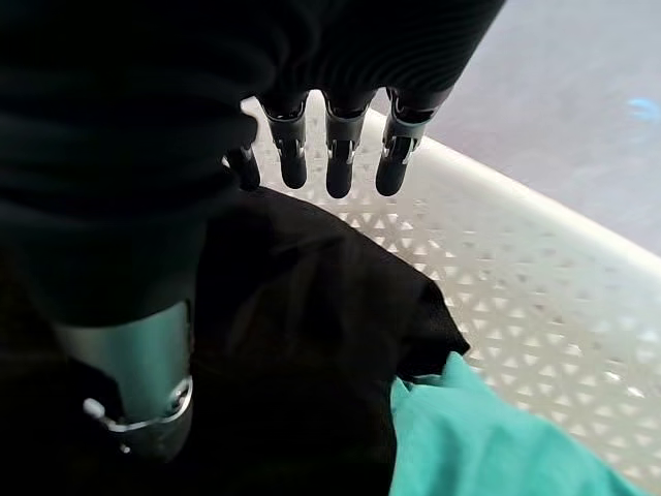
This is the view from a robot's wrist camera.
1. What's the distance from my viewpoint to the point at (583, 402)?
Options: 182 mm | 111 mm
182 mm
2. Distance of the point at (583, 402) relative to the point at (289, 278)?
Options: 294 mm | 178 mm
178 mm
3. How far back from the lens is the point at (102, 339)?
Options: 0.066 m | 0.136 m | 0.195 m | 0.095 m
0.066 m
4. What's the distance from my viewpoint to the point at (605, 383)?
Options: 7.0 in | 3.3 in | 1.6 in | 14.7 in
7.0 in
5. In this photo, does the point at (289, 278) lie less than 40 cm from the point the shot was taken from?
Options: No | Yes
Yes
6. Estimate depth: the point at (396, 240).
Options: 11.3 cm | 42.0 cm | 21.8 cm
21.8 cm
